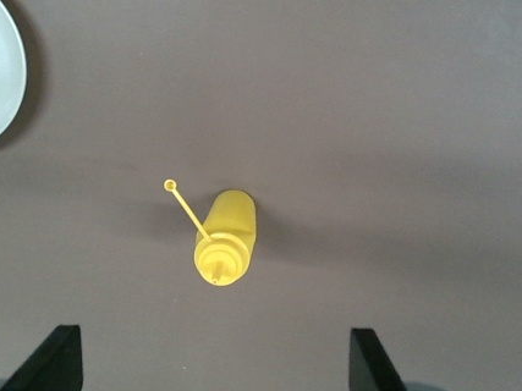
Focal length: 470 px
Moving straight along its axis, the tool tip reaches the level of the yellow squeeze bottle at (227, 232) after 0.249 m.
